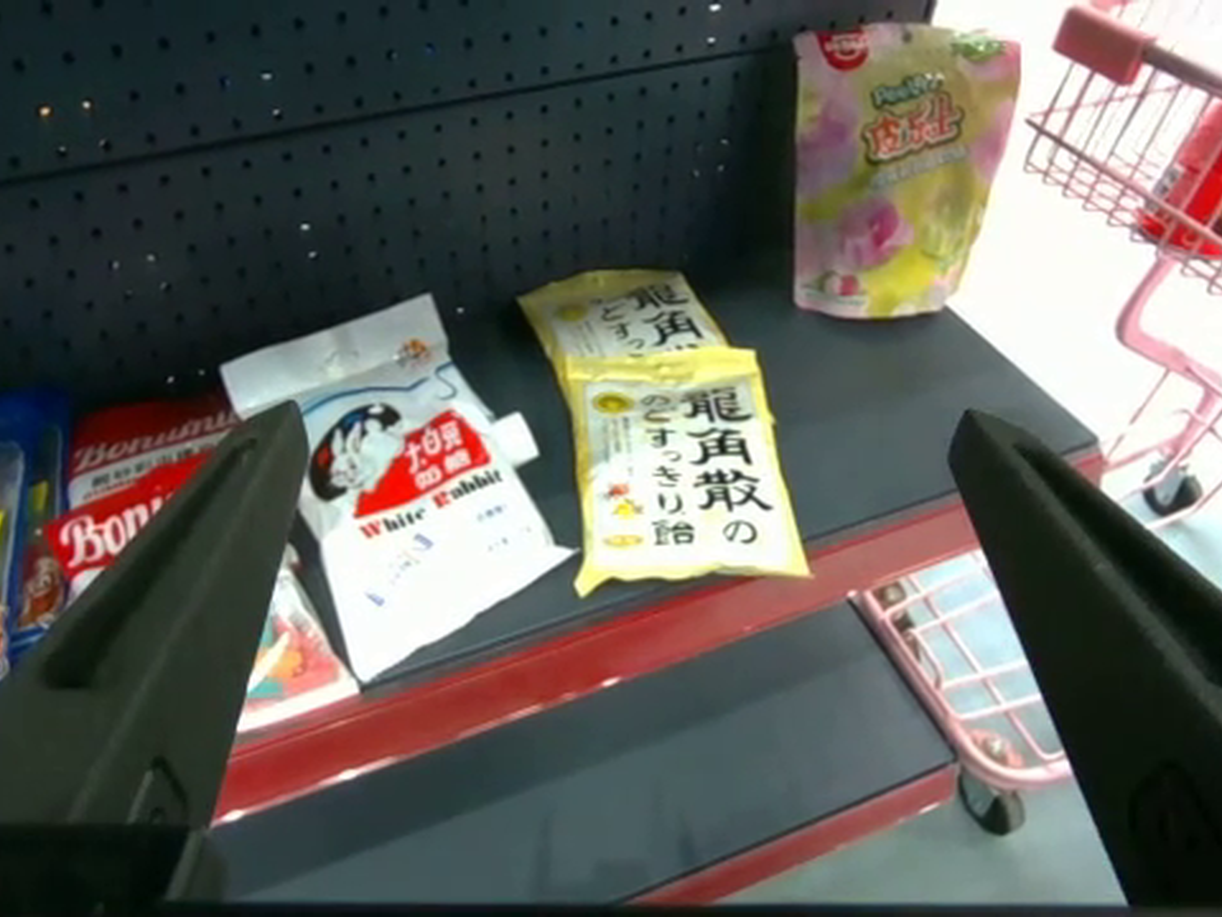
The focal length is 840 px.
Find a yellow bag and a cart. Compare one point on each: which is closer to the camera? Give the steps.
Yellow bag: at (683, 492), depth ≈ 49.4 cm
Cart: at (1202, 459), depth ≈ 113.4 cm
Depths: 49.4 < 113.4
Closer: yellow bag
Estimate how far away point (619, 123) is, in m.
0.580
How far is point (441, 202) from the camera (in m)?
0.573
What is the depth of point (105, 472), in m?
0.519
